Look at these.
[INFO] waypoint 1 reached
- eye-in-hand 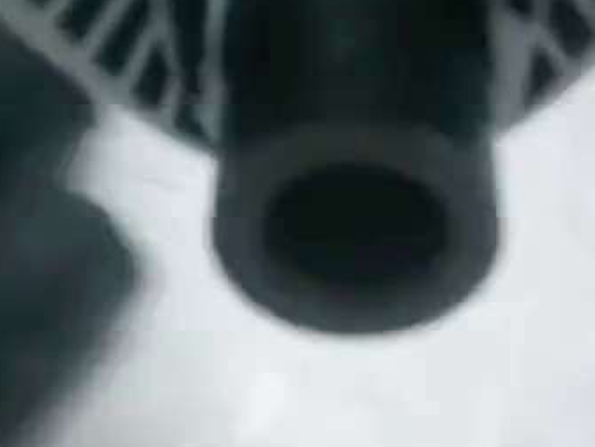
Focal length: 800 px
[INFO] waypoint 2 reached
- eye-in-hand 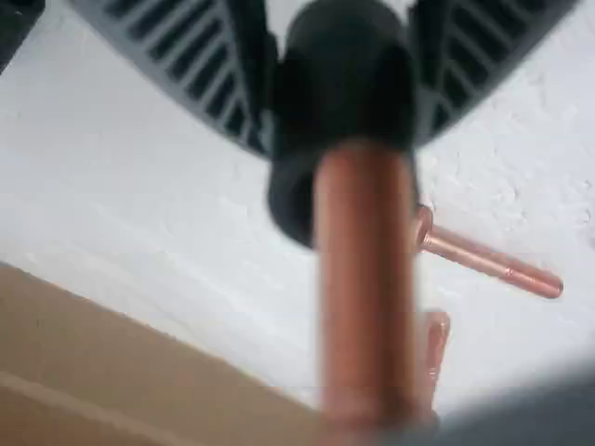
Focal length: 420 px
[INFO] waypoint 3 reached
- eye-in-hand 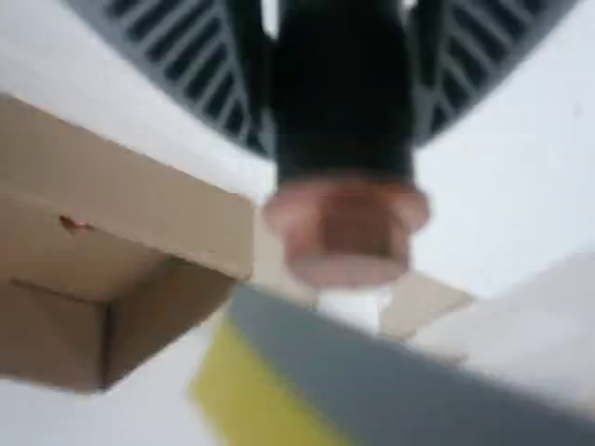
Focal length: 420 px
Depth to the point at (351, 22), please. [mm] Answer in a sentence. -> It's roughly 113 mm from the lens.
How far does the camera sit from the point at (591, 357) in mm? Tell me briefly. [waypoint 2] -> About 237 mm.
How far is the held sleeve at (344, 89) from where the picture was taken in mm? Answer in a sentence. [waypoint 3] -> I'd estimate 111 mm.
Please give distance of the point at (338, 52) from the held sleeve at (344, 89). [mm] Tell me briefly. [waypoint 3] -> Estimated: 11 mm.
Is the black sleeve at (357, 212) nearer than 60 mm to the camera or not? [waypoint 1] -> No
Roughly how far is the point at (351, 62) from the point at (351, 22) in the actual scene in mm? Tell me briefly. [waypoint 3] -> Estimated: 11 mm.
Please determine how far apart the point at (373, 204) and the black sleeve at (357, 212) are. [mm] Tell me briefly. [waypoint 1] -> Close to 2 mm.
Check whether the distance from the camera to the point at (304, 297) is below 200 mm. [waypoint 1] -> Yes
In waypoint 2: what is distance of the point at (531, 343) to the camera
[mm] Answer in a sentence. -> The camera is 238 mm from the point at (531, 343).
